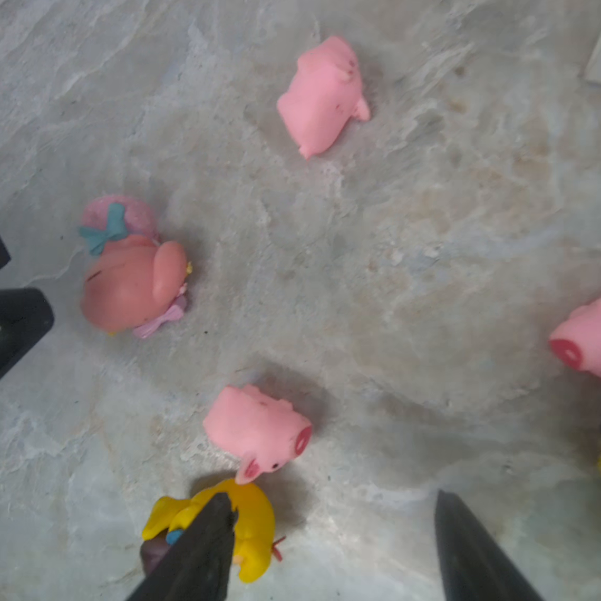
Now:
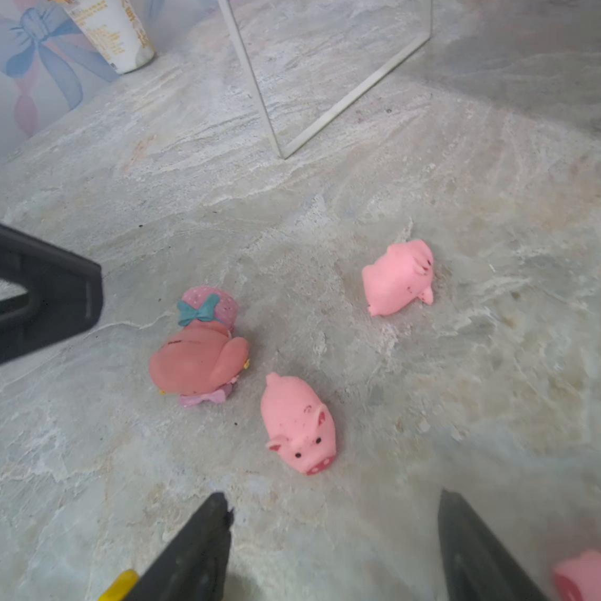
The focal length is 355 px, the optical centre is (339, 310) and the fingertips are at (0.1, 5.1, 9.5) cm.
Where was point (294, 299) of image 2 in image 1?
[214, 174]
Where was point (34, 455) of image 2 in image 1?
[18, 444]
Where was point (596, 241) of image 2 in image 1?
out of view
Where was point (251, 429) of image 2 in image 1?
[224, 331]
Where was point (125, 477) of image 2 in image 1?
[120, 425]
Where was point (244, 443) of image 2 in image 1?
[222, 347]
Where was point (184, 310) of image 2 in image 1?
[90, 236]
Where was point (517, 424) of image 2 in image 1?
[489, 217]
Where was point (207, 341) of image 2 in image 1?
[131, 260]
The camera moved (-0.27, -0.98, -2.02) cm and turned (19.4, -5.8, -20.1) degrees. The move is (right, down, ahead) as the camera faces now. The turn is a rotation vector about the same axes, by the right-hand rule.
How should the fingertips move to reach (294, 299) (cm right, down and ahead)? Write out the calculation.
Same point in image 1: (214, 174)
Lens distortion: small, but non-square pixels can throw off triangulation
Estimated depth ≈ 24.0 cm
Right of the camera = (x - centre x) × depth / focal length = (294 - 339) × 24.0 / 355 = -3.0 cm
Down from the camera = (y - centre y) × depth / focal length = (299 - 310) × 24.0 / 355 = -0.7 cm
From the fingertips = (right, down, depth) - fingertips = (-3.0, -0.7, 24.0) - (0.1, 5.1, 9.5) = (-3.1, -5.8, 14.5) cm
Between the fingers? no
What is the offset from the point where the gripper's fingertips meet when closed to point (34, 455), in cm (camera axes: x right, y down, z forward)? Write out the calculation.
Same point in image 1: (18, 444)
Lens distortion: small, but non-square pixels can throw off triangulation
Estimated depth ≈ 22.6 cm
Right of the camera ≈ -19.4 cm
Down from the camera ≈ 8.6 cm
From the fingertips = (right, down, depth) - fingertips = (-19.4, 8.6, 22.6) - (0.1, 5.1, 9.5) = (-19.5, 3.5, 13.1) cm
Between the fingers? no
